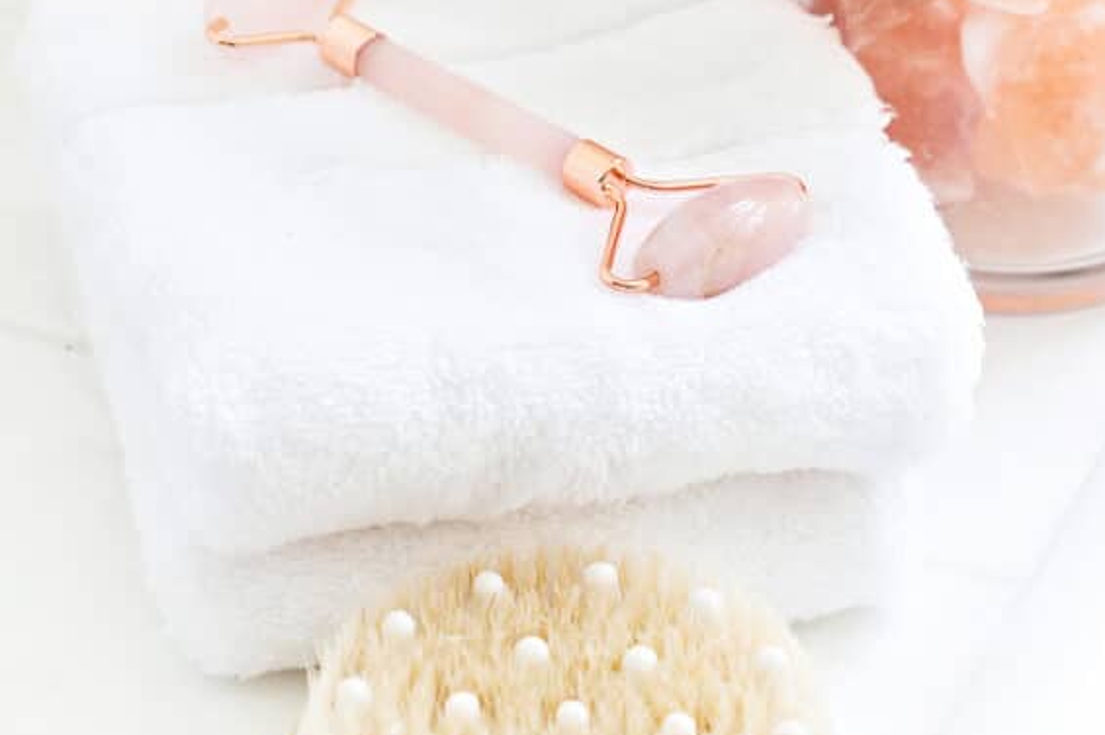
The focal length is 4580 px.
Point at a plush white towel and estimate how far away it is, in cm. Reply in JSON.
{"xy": [474, 264], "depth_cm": 94.0}
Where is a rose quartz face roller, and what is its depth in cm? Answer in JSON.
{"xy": [577, 163], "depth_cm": 96.2}
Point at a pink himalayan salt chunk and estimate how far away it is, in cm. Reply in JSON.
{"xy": [896, 30], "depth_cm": 102.1}
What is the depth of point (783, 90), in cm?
99.1
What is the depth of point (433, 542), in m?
0.927
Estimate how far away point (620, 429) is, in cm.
91.3
